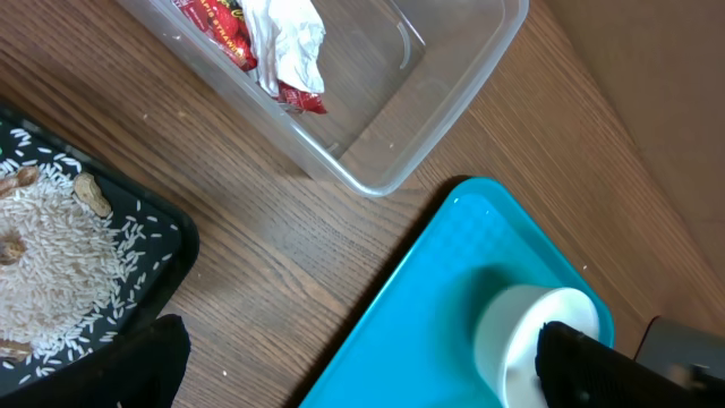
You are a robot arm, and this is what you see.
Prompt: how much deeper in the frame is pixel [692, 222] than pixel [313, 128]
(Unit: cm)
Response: 22.4 centimetres

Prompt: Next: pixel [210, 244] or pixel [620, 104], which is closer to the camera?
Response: Pixel [210, 244]

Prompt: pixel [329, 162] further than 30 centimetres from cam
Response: No

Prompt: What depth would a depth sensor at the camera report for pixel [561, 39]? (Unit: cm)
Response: 40.1 centimetres

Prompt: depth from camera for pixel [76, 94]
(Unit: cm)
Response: 22.0 centimetres

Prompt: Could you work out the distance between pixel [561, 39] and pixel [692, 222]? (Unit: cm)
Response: 33.6 centimetres

